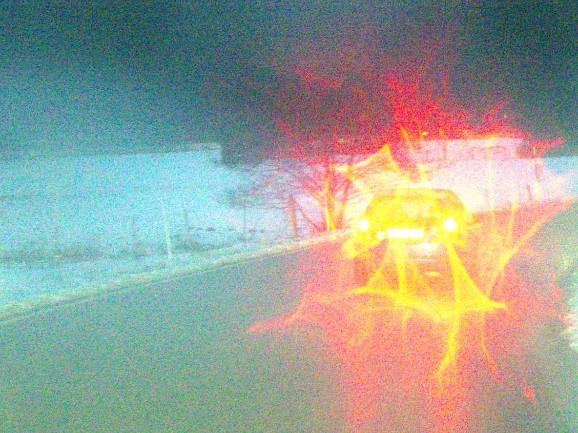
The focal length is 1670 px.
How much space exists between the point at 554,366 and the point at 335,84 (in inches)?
2119

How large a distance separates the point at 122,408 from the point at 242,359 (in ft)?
12.2

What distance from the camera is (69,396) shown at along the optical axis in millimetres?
12542

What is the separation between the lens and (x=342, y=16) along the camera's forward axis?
6782cm

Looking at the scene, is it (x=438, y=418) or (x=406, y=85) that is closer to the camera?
(x=438, y=418)

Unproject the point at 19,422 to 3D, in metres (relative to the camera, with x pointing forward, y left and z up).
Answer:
(10.88, 1.75, -1.33)

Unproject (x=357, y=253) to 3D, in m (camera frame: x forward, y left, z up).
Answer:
(24.25, -1.00, -0.53)

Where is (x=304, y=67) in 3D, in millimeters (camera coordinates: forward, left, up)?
(66649, -619, 5898)

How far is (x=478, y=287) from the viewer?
79.7 ft

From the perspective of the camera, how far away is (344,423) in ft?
37.1

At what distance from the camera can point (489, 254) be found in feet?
79.1

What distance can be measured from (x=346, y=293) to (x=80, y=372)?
10655 millimetres

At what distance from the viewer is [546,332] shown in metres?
18.1

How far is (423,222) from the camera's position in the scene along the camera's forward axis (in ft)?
79.1

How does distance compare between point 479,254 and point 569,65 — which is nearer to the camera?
point 569,65

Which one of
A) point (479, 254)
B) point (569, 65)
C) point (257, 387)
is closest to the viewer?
point (257, 387)

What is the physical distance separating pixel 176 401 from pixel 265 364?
267 centimetres

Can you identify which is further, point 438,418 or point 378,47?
point 378,47

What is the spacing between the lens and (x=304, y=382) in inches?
530

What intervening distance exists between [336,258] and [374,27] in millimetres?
44345

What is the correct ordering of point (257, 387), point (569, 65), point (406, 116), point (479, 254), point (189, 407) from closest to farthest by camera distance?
point (189, 407) → point (257, 387) → point (569, 65) → point (479, 254) → point (406, 116)

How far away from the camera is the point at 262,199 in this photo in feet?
224

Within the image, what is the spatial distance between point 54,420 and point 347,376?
3.97m
